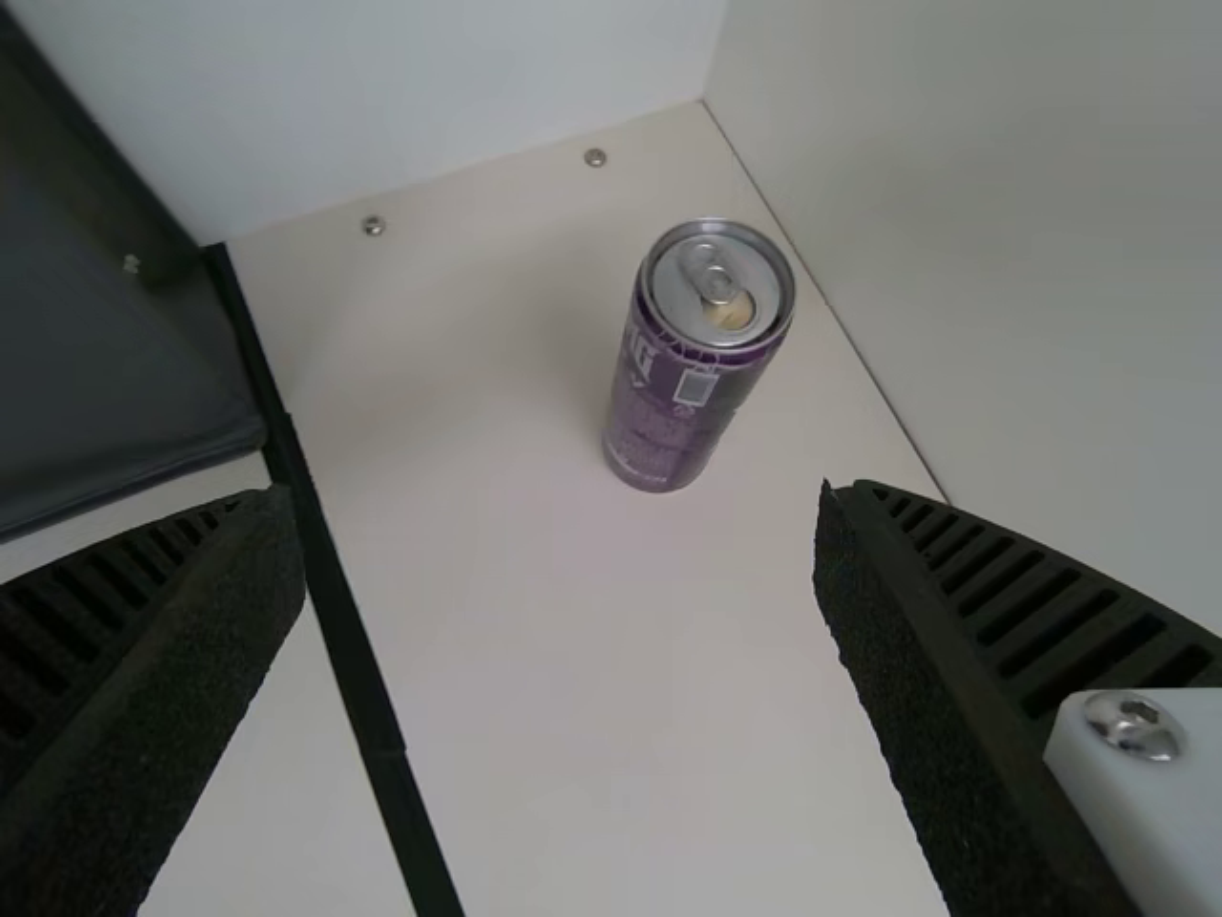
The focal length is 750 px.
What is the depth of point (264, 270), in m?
0.412
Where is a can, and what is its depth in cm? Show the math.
Location: (711, 310)
Edges: (623, 341), (761, 372)
Apparent span = √((761 − 623)² + (372 − 341)²) = 141 px
Actual span ≈ 5.1 cm
Distance = focal length × actual span / apparent span = 750 × 5.1 / 141 = 27.1 cm
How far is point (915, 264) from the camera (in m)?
0.362
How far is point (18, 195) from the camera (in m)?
0.213
